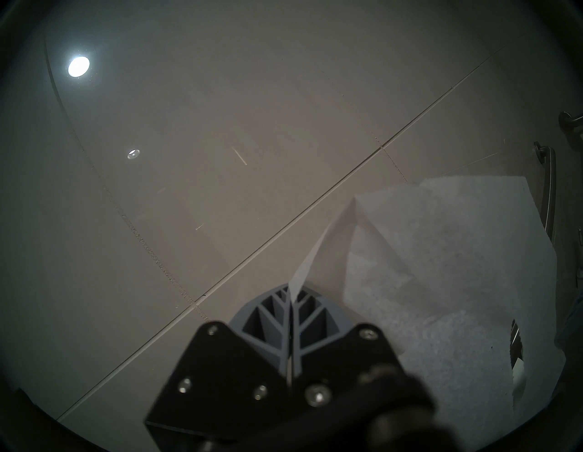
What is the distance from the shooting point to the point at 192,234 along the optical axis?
20.5 centimetres

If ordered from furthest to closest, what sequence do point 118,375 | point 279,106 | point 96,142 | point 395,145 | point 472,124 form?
point 472,124 > point 395,145 > point 279,106 > point 96,142 > point 118,375

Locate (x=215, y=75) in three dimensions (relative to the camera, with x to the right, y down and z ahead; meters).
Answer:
(-0.087, -0.175, 0.234)

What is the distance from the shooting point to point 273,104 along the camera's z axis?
0.825 feet

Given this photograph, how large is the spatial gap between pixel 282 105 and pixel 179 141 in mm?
126

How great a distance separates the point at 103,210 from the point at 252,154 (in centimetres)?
15.5

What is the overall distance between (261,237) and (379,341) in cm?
16.8

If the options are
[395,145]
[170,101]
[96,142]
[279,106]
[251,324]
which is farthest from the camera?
[395,145]

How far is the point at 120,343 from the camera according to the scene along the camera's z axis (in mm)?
170

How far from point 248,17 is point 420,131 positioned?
0.307 meters

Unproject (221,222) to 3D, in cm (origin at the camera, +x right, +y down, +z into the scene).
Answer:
(-6.8, -0.4, 21.5)

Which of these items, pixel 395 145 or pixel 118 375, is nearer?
pixel 118 375

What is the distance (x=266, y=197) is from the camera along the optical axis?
9.15 inches

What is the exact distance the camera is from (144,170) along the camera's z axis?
19.9 centimetres

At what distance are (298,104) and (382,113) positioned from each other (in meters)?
0.133

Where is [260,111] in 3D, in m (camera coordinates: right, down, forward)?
(-0.034, -0.132, 0.245)

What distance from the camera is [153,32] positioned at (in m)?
0.217

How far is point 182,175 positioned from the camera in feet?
0.687

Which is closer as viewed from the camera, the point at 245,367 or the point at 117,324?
the point at 245,367

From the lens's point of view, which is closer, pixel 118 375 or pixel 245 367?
pixel 245 367

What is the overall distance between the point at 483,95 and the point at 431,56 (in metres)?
0.201

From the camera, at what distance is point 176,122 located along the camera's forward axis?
21.4 cm

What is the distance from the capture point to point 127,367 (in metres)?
0.168
